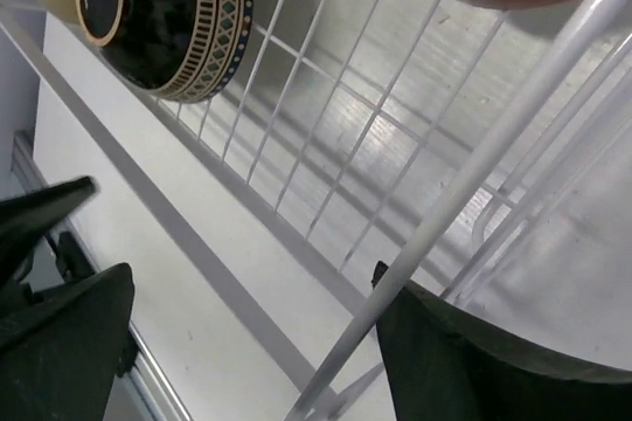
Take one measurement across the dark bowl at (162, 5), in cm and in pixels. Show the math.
Real size ≈ 9.7 cm
Edges: (80, 21), (251, 21)
Apparent size = 251 − 80 = 171 px
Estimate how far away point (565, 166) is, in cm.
19.6
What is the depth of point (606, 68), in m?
0.18
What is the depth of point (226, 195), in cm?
36.4
